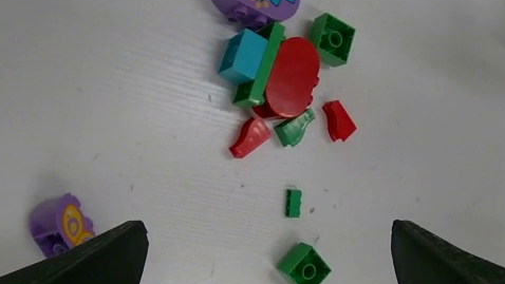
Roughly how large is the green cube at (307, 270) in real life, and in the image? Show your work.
Real size ≈ 3.8 cm
Endpoints: (289, 252), (320, 283)
Apparent size = √((320 - 289)² + (283 - 252)²) = 44 px
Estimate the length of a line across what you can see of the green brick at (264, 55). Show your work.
Real size ≈ 6.5 cm
Endpoints: (246, 106), (276, 23)
Apparent size = √((276 - 246)² + (106 - 23)²) = 88 px
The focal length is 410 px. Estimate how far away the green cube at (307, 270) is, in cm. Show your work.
Depth = focal length · real size / apparent size = 410 · 3.8 / 44 = 35.4 cm
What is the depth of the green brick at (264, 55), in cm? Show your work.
Depth = focal length · real size / apparent size = 410 · 6.5 / 88 = 30.3 cm
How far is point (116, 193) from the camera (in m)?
0.291
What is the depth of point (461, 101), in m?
0.449
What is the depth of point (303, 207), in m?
0.364
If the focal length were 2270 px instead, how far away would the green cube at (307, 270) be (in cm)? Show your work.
Depth = focal length · real size / apparent size = 2270 · 3.8 / 44 = 196.0 cm
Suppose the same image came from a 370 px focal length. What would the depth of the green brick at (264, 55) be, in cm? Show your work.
Depth = focal length · real size / apparent size = 370 · 6.5 / 88 = 27.3 cm
